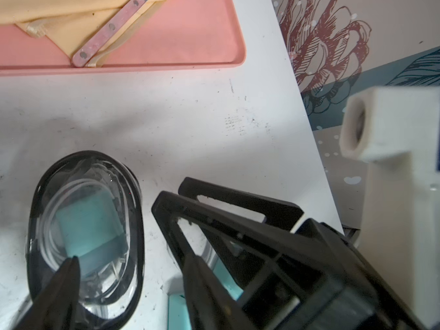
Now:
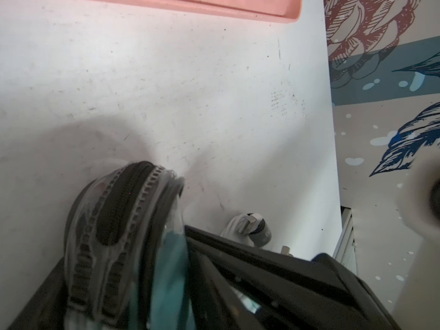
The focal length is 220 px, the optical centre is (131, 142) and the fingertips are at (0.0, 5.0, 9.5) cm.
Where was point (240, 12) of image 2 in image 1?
[180, 66]
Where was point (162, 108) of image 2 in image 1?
[120, 128]
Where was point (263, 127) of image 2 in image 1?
[217, 143]
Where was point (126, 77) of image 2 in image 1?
[95, 111]
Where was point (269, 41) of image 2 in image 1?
[219, 81]
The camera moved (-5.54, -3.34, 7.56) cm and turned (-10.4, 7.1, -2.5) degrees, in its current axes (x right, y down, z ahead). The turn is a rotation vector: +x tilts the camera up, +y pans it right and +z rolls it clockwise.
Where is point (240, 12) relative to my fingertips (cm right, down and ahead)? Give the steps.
In image 1: (180, 66)
Lens distortion: small
Corrected for the turn = (180, 66) rotated by (10.4, -7.1, 2.5) degrees = (159, 22)
Shift in x = 159 - 240 = -81 px
Pixels from centre = 159 - 131 = 28 px
Depth = (focal length × move right - pixels from centre × move ahead) / shift = (220 × (-5.54) - 28 × 7.56) / (-81) = (-1218.8 - 211.68) / (-81) = -1430.48 / (-81) = 17.7 cm
Right of the camera ≈ 8.7 cm
Down from the camera ≈ -9.8 cm
Offset = (right, down, depth) - fingertips = (8.7, -9.8, 17.7) - (0.0, 5.0, 9.5) = (8.7, -14.8, 8.2) cm
Between the fingers? no
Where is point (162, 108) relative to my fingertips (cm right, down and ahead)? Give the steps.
In image 1: (120, 128)
Lens distortion: small
Corrected for the turn = (120, 128) rotated by (10.4, -7.1, 2.5) degrees = (93, 85)
Shift in x = 93 - 162 = -69 px
Pixels from centre = 93 - 131 = -38 px
Depth = (focal length × move right - pixels from centre × move ahead) / shift = (220 × (-5.54) - (-38) × 7.56) / (-69) = (-1218.8 - (-287.28)) / (-69) = -931.52 / (-69) = 13.5 cm
Right of the camera ≈ 1.9 cm
Down from the camera ≈ -1.9 cm
Offset = (right, down, depth) - fingertips = (1.9, -1.9, 13.5) - (0.0, 5.0, 9.5) = (1.9, -6.9, 4.0) cm
Between the fingers? no
